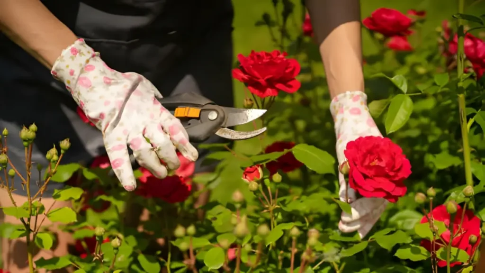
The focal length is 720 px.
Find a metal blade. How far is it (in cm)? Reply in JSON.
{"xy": [238, 133], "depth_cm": 88.3}
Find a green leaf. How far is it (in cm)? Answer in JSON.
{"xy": [314, 158], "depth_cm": 90.3}
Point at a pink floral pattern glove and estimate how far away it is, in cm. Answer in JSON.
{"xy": [123, 113], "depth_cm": 87.8}
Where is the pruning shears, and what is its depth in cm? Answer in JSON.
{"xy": [210, 117], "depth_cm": 87.0}
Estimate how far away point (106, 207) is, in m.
1.05
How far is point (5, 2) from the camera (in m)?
0.86
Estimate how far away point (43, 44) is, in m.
0.87
